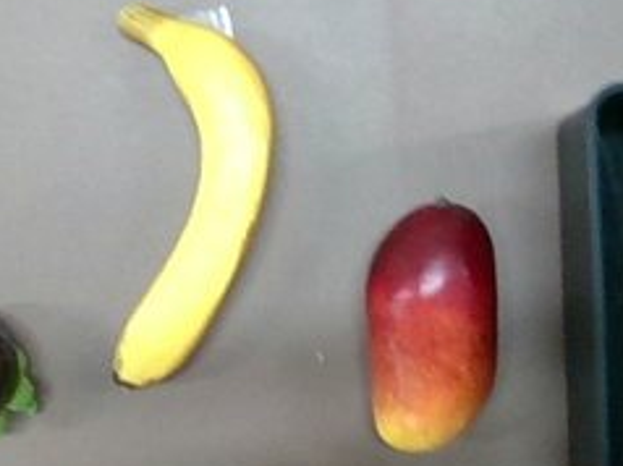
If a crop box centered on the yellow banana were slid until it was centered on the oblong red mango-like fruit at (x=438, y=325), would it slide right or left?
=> right
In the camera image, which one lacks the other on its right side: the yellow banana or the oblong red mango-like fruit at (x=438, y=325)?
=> the oblong red mango-like fruit
